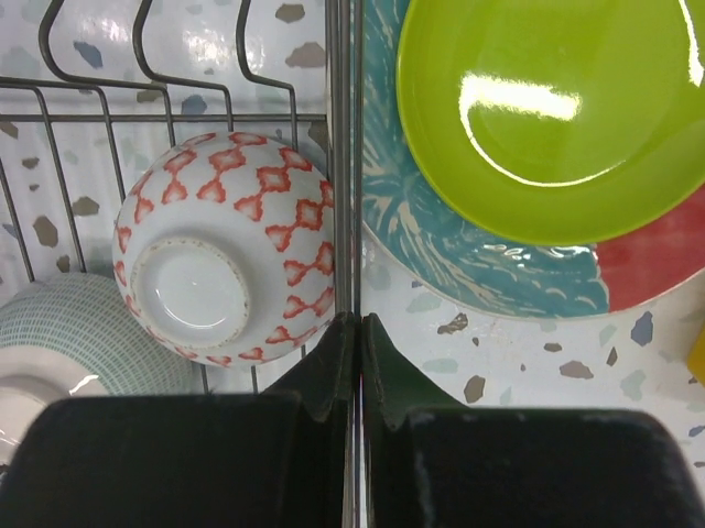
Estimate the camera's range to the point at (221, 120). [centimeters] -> I'd say 22 centimeters.
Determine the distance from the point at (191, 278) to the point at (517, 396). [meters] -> It comes to 0.21 meters.
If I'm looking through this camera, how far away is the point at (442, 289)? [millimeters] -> Its depth is about 221 millimeters.
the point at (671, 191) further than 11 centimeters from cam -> yes
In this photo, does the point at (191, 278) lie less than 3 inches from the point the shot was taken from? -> no
